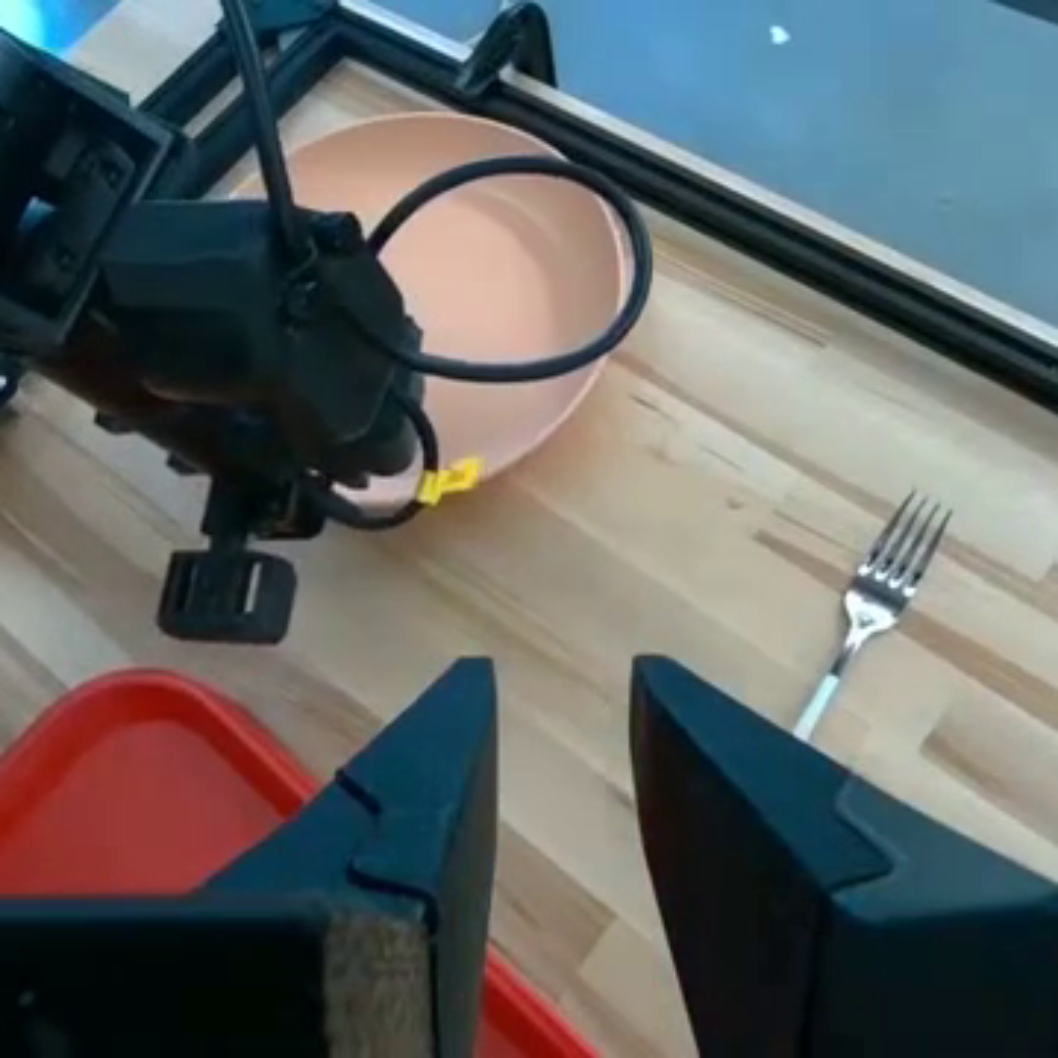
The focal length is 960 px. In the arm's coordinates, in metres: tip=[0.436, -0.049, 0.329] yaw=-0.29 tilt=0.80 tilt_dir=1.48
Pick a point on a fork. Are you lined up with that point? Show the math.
Fork: at (886, 583)
Going straight down, the gripper lands at: (656, 890)
Gap right in the image ≈ 0.115 m
Gap up in the image ≈ 0.135 m
Image right, in the arm's axes = (cos(yaw), sin(yaw)) = (cos(-0.29), sin(-0.29)) = (0.958, -0.286)
Image up, in the arm's axes = (-sin(yaw), cos(yaw)) = (0.286, 0.958)
Move = gap right * image right + gap up * image up = 0.115 * (0.958, -0.286) + 0.135 * (0.286, 0.958) = (0.149, 0.096) m
New position = tip + move = (0.436, -0.049) + (0.149, 0.096) = (0.585, 0.047) m
Length of the move = sqrt(0.149^2 + 0.096^2) = 0.177 m
Lined up (within 0.02 m)? 0.177 >= 0.02, so no
